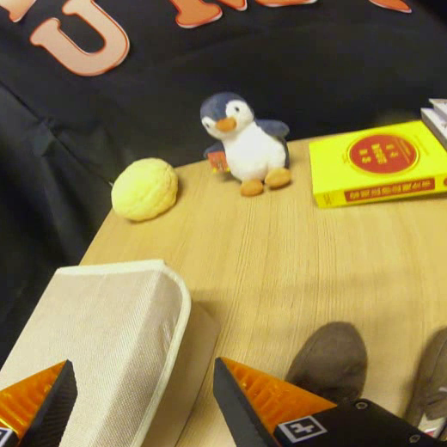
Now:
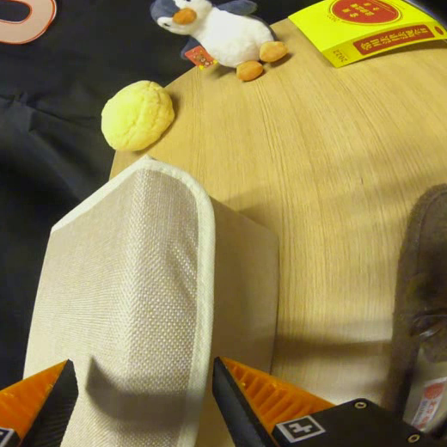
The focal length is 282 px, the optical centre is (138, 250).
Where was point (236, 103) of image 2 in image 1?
[228, 212]
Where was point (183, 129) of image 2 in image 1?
[177, 215]
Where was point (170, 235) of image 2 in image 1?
[159, 319]
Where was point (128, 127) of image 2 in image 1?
[135, 200]
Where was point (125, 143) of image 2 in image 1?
[127, 212]
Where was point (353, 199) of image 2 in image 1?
[281, 315]
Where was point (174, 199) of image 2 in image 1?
[171, 294]
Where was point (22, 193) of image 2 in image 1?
[11, 210]
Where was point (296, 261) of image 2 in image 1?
[224, 347]
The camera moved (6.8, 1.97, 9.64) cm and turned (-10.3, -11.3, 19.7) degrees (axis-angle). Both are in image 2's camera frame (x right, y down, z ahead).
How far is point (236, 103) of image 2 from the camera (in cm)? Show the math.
Same point in image 1: (228, 212)
Lens distortion: too large to triangulate
Depth ≈ 38.1 cm
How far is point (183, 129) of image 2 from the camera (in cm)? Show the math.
Same point in image 1: (177, 215)
Lens distortion: too large to triangulate
Depth ≈ 48.9 cm
